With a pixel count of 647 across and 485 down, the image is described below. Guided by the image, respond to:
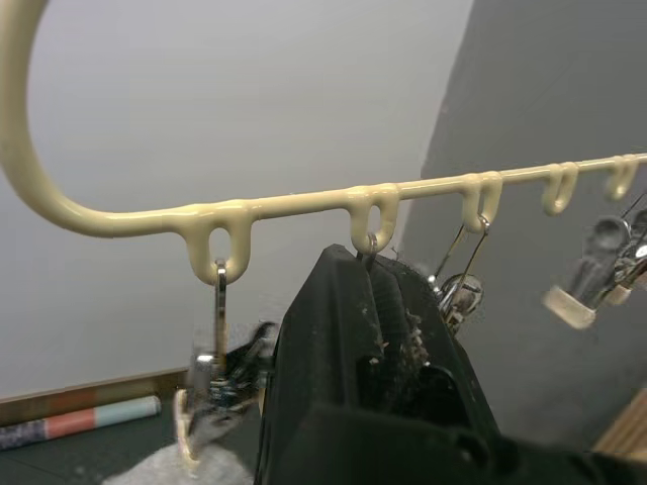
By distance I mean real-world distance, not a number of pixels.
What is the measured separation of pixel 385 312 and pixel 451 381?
17mm

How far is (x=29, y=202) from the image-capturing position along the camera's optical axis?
0.08 meters

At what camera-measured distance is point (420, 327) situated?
0.07m

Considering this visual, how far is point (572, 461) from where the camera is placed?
1.83 inches

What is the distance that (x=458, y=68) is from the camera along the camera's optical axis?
0.91 meters

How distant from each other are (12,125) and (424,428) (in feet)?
0.30

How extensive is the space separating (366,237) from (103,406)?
1.00 m

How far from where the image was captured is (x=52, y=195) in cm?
7.8

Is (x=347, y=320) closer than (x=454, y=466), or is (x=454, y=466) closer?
(x=454, y=466)

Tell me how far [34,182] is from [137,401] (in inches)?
38.82

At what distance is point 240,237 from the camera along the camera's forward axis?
92 millimetres

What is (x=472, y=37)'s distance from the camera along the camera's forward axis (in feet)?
2.80

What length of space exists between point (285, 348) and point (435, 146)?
989mm

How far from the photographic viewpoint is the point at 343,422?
0.156 ft

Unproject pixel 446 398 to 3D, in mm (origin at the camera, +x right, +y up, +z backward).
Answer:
(19, -24, -61)

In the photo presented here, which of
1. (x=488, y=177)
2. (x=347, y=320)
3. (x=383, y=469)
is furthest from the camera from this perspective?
(x=488, y=177)

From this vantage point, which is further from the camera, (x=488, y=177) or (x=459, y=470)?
(x=488, y=177)

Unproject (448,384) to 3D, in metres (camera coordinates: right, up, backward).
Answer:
(0.020, -0.022, -0.062)

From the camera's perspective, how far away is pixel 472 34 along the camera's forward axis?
2.792 ft

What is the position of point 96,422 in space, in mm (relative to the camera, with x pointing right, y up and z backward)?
(-505, -400, -869)

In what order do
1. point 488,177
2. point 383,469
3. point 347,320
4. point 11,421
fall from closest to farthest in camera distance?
point 383,469, point 347,320, point 488,177, point 11,421

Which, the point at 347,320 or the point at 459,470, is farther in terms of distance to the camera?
the point at 347,320
